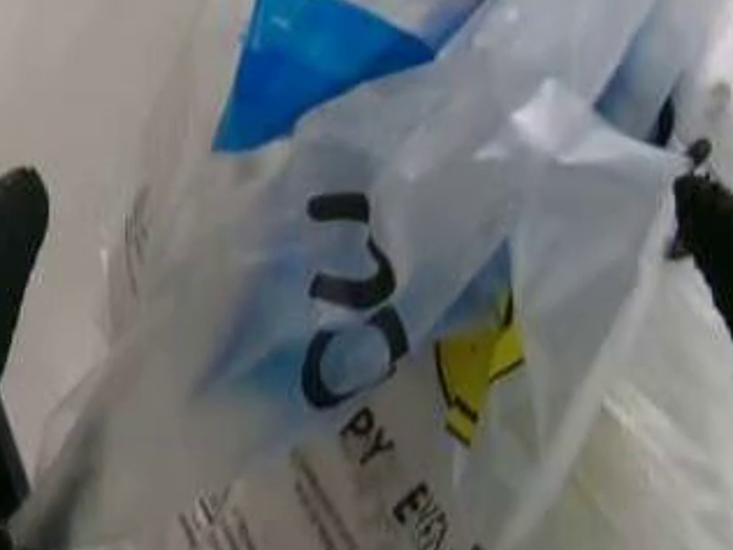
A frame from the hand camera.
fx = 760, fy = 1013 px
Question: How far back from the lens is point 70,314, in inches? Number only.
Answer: 20

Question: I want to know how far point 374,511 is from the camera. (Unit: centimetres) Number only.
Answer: 29

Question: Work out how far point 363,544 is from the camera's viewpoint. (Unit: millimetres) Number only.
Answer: 286

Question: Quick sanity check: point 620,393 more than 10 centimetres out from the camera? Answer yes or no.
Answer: yes

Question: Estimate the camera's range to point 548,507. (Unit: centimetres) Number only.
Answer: 24

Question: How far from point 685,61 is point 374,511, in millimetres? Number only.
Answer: 158

